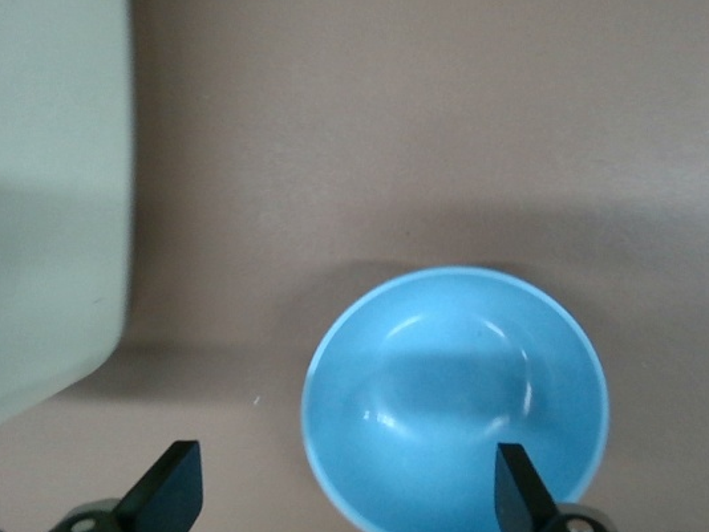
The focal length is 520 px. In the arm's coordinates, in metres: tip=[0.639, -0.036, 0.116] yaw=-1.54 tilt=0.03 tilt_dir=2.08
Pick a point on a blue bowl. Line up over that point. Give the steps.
Blue bowl: at (453, 361)
Spot straight below the gripper: (364, 383)
Gap right in the image: about 0.045 m
Gap up in the image: about 0.010 m
Image right, in the arm's axes = (cos(yaw), sin(yaw)) = (cos(-1.54), sin(-1.54)) = (0.031, -1.000)
Image up, in the arm's axes = (-sin(yaw), cos(yaw)) = (1.000, 0.031)
Move = gap right * image right + gap up * image up = 0.045 * (0.031, -1.000) + 0.010 * (1.000, 0.031) = (0.011, -0.045) m
Target = tip + move = (0.639, -0.036) + (0.011, -0.045) = (0.650, -0.081) m
Distance to move = sqrt(0.011^2 + (-0.045)^2) = 0.046 m
Already lined up (within 0.02 m)? 0.046 >= 0.02, so no
